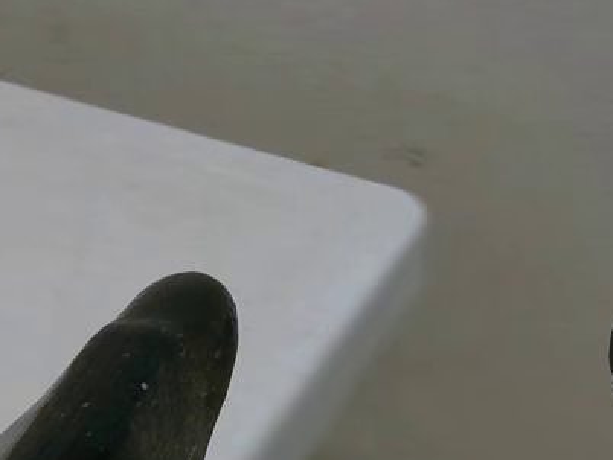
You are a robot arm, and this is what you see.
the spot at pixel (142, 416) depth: 67 mm.
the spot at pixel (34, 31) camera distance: 492 mm.
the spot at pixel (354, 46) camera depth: 370 mm.
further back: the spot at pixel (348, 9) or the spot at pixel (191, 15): The spot at pixel (191, 15).
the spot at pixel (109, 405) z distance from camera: 65 mm.
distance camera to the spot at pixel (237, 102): 431 mm.
